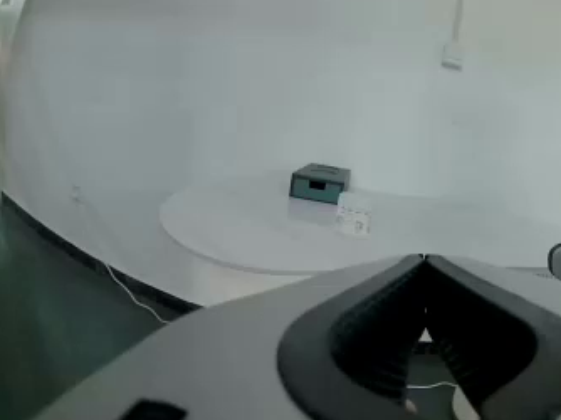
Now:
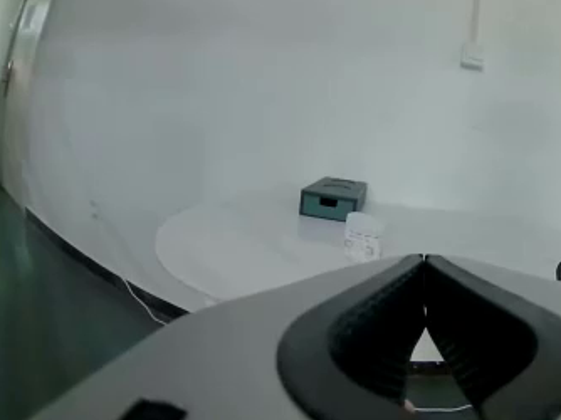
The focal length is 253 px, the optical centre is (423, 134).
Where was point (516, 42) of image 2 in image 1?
[494, 45]
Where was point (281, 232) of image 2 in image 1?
[274, 211]
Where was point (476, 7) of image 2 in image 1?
[459, 10]
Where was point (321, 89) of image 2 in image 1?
[310, 80]
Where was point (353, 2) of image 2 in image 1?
out of view
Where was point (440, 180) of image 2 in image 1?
[419, 169]
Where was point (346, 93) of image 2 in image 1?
[334, 84]
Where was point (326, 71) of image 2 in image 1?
[315, 63]
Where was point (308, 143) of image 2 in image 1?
[295, 131]
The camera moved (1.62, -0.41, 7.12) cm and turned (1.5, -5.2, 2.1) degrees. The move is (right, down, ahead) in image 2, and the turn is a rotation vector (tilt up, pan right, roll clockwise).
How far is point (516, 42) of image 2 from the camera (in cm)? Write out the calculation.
In image 1: (494, 45)
Lens distortion: too large to triangulate
Depth by eye ≈ 96.1 cm
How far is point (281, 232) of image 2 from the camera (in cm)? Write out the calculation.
In image 1: (274, 211)
Lens distortion: too large to triangulate
Depth by eye ≈ 49.1 cm
